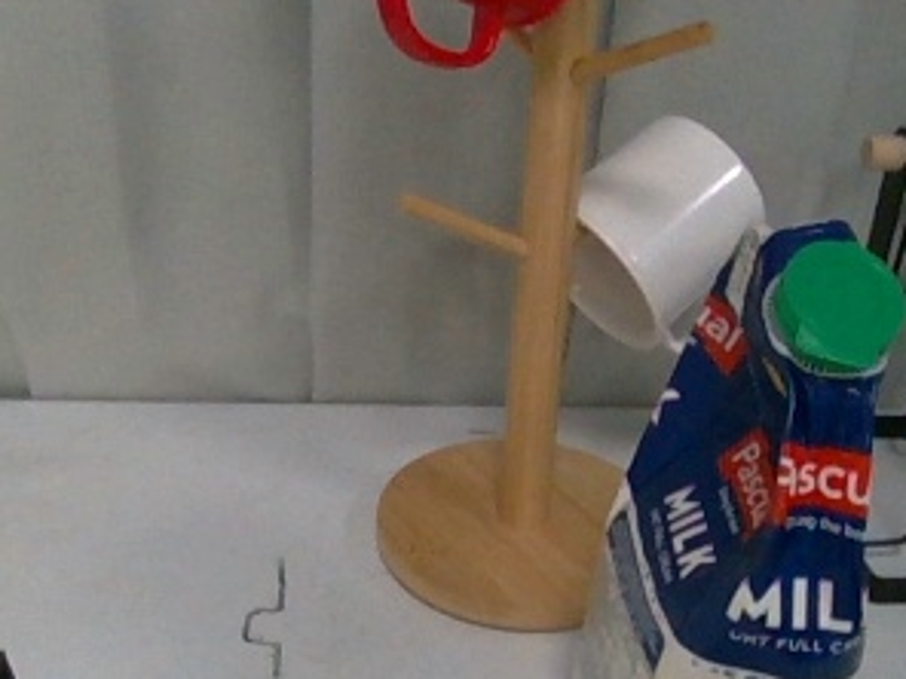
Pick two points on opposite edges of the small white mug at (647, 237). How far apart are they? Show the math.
Physical span ≈ 8.6 cm
Endpoints: (594, 322), (714, 133)
Span in pixels = √((714 − 594)² + (322 − 133)²) = 224 px
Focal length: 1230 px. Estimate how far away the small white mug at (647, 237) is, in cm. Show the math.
Distance = focal length × physical span ÷ span in pixels = 1230 × 8.6 ÷ 224 = 47.2 cm
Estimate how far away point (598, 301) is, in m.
0.492
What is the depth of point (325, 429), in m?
0.610
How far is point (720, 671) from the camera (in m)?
0.307
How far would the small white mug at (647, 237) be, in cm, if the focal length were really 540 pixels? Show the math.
Distance = focal length × physical span ÷ span in pixels = 540 × 8.6 ÷ 224 = 20.7 cm
